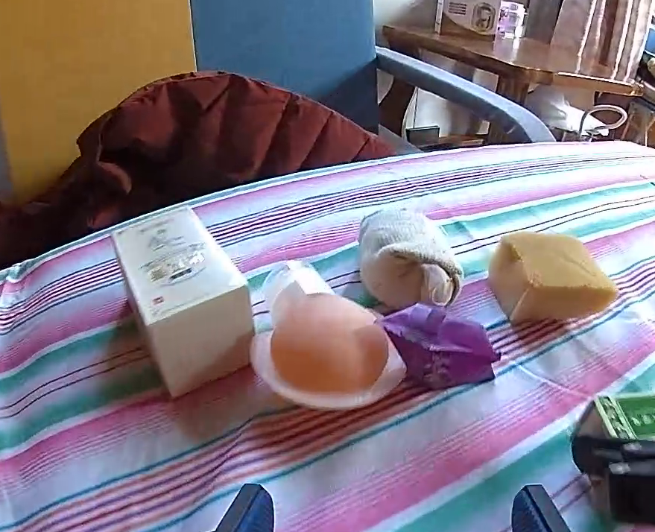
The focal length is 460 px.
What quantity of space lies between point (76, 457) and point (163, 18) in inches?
30.76

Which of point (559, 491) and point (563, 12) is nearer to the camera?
point (559, 491)

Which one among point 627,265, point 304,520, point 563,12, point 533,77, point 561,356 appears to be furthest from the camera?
point 563,12

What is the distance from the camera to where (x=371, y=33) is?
2.943 feet

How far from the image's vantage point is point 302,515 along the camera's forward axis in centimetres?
16.6

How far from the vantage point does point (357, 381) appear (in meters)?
0.194

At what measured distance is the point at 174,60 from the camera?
2.487ft

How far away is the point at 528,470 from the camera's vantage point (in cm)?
18.0

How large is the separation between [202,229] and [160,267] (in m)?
0.036

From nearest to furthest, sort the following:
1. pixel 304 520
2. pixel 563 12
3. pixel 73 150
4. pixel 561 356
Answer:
1. pixel 304 520
2. pixel 561 356
3. pixel 73 150
4. pixel 563 12

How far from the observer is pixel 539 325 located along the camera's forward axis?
26.0 centimetres

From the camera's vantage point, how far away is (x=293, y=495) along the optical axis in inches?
6.84

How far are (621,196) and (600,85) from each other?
696mm

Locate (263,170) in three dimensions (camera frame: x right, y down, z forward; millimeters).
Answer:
(-76, -114, 528)

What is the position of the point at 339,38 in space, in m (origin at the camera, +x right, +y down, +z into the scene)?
(0.009, -0.475, 0.867)

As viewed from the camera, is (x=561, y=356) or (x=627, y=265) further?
(x=627, y=265)

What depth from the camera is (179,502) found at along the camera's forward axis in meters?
0.170

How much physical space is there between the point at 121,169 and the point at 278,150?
18.6 cm

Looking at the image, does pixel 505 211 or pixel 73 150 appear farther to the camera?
pixel 73 150

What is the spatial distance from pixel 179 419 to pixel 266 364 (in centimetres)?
5.3

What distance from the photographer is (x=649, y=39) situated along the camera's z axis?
1410 millimetres

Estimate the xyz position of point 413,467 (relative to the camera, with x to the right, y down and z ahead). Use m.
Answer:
(0.037, 0.088, 0.185)

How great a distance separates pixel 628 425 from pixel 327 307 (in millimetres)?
152
